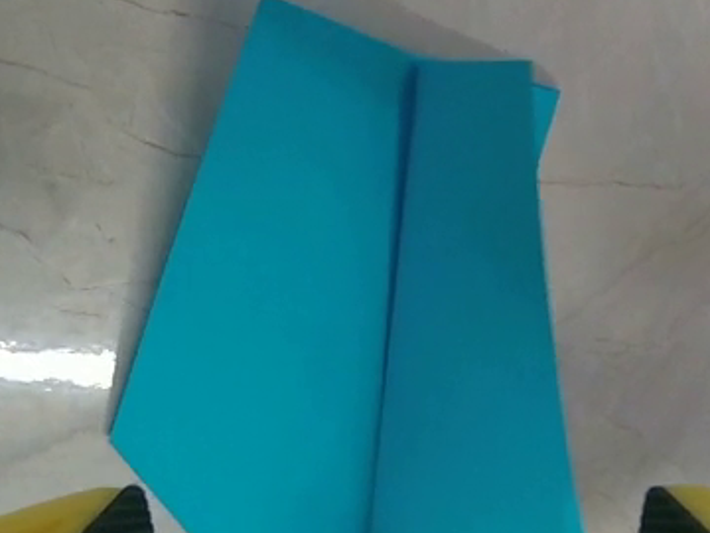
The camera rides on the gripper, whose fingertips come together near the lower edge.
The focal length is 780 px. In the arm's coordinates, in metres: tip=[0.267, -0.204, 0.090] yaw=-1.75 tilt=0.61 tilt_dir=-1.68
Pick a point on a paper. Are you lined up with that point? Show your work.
Paper: pixel (361, 350)
Where the gripper would land, going straight down: (173, 295)
Gap right in the image: about 0.039 m
Gap up in the image: about -0.022 m
Image right, in the arm's axes = (cos(yaw), sin(yaw)) = (cos(-1.75), sin(-1.75)) = (-0.178, -0.984)
Image up, in the arm's axes = (-sin(yaw), cos(yaw)) = (0.984, -0.178)
Move = gap right * image right + gap up * image up = 0.039 * (-0.178, -0.984) + (-0.022) * (0.984, -0.178) = (-0.029, -0.034) m
New position = tip + move = (0.267, -0.204) + (-0.029, -0.034) = (0.238, -0.238) m
Length of the move = sqrt((-0.029)^2 + (-0.034)^2) = 0.045 m
Lined up (within 0.02 m)? 0.045 >= 0.02, so no
